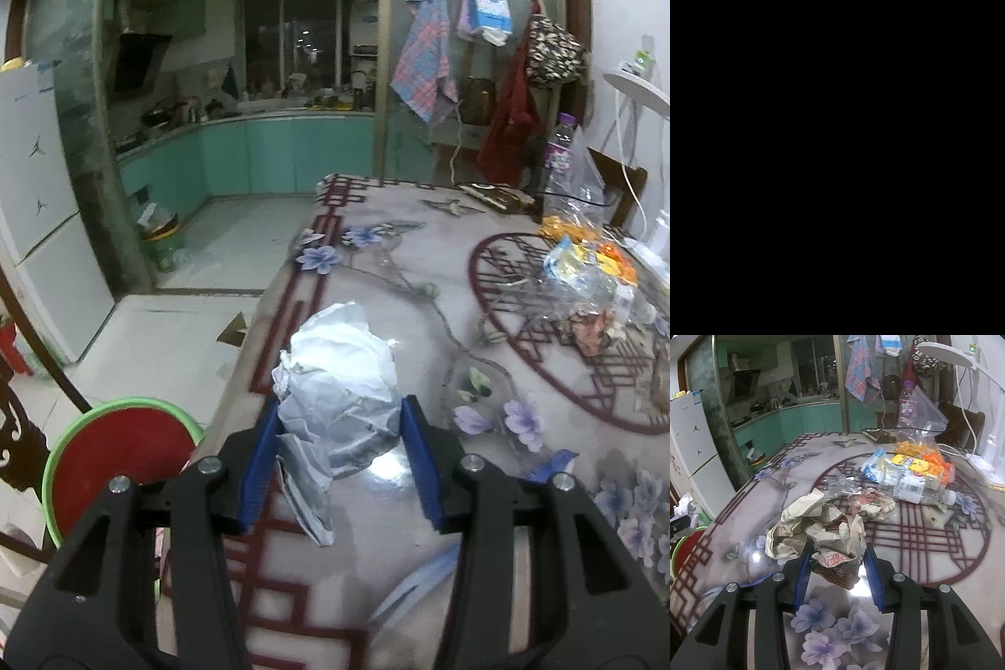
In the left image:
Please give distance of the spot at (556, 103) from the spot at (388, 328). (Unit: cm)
123.7 cm.
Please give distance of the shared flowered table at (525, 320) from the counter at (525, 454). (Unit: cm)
17.3 cm.
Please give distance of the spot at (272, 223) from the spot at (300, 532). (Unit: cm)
221.4 cm.
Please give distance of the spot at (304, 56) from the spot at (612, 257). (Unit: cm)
303.7 cm.
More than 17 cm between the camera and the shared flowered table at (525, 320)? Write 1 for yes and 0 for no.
1
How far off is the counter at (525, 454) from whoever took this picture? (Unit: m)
0.208 m.
